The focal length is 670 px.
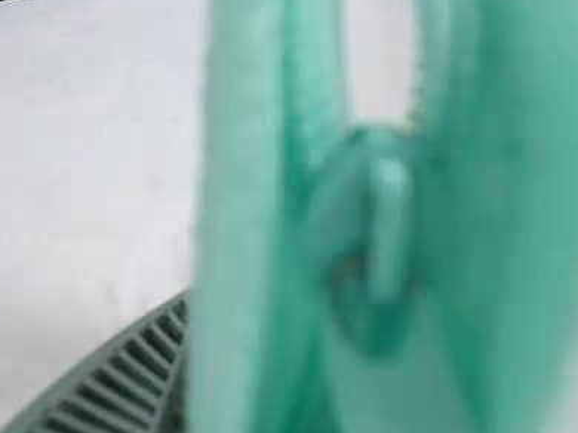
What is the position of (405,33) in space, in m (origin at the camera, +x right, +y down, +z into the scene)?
(0.072, -0.113, 0.409)

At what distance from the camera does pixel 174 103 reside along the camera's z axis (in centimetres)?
35.5

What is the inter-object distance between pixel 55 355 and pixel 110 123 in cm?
13.2

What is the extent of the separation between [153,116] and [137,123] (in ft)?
0.033

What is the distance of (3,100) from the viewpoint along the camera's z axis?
13.63 inches

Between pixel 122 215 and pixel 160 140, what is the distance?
0.052 metres

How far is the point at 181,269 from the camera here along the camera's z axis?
28.5 centimetres

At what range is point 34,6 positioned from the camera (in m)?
0.403

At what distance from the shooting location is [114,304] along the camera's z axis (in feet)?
0.891

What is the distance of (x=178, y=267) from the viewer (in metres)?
0.286

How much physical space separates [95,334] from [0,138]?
0.419 ft

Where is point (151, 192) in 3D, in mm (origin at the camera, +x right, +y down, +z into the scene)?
(-65, -11, 313)

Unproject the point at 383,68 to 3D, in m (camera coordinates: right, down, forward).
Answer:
(0.055, -0.085, 0.384)

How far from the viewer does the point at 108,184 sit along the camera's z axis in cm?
31.3

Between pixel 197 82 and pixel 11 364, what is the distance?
7.16 inches

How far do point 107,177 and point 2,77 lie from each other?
0.099 meters

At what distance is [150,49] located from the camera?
1.260 feet

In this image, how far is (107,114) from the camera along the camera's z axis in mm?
345
